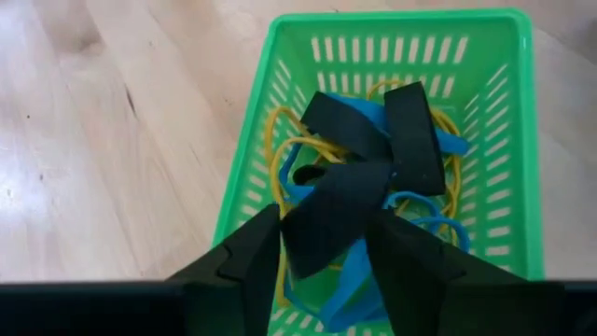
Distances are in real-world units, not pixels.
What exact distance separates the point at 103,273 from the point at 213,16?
0.203 metres

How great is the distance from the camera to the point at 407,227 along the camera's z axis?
0.086m

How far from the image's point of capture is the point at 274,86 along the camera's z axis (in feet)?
0.490

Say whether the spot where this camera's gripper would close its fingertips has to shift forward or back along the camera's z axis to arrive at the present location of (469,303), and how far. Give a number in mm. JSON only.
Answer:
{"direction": "back", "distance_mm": 56}

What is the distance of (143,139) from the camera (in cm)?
21.8

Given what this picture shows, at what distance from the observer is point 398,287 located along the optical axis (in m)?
0.080

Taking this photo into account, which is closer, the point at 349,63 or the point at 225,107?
the point at 349,63

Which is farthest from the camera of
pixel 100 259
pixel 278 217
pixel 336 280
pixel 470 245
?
pixel 100 259

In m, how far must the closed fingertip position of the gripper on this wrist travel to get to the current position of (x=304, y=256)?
0.016

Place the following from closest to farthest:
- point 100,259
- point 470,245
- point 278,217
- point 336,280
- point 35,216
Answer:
point 278,217, point 470,245, point 336,280, point 100,259, point 35,216

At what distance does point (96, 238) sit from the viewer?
7.87 inches

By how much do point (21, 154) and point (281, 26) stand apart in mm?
240

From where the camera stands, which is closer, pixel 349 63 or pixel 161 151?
pixel 349 63

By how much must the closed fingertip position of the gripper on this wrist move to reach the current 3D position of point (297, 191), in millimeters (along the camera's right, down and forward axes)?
(-11, -7, 36)

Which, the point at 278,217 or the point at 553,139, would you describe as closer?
the point at 278,217

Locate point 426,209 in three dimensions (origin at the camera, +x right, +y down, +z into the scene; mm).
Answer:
(63, 21, 147)

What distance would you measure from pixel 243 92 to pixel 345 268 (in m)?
0.137

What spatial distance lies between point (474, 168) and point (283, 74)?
0.339ft

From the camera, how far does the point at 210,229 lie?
184 millimetres

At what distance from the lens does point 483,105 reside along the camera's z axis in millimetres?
142

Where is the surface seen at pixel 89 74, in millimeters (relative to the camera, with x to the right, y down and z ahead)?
(-175, -78, 253)

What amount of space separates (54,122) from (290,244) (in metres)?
0.248

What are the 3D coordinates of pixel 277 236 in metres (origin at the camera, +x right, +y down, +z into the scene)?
(-0.006, 0.021, 0.090)

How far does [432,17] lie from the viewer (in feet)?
0.433

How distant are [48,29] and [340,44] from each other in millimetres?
299

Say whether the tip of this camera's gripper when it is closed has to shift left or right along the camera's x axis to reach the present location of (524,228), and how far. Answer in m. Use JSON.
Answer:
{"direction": "right", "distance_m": 0.064}

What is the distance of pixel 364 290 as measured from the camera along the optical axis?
0.139 meters
